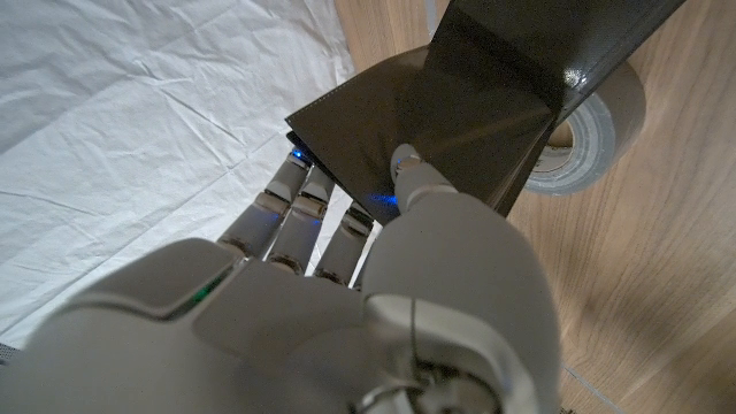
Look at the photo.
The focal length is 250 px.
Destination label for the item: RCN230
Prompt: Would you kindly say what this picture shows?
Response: A grey robotic hand is holding a dark, folded, wallet-like item above a wood-grain surface, with a roll of tape and a white sheet nearby.

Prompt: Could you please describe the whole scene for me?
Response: A grey robotic hand with small blue lights grips a dark, folded item that looks like leather. Wrinkled white material covers the left side, while a wood-grain surface fills the right. A grey roll of tape sits partly hidden behind the held item.

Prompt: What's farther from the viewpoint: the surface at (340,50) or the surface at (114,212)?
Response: the surface at (340,50)

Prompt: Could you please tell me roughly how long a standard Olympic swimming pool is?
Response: 50 metres

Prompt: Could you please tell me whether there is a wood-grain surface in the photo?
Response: Yes, a surface with a wood-grain pattern is visible.

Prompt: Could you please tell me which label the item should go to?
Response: The item should go to the label RCN230.

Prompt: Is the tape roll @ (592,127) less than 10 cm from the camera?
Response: nope

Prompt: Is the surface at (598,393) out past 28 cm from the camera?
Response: yep

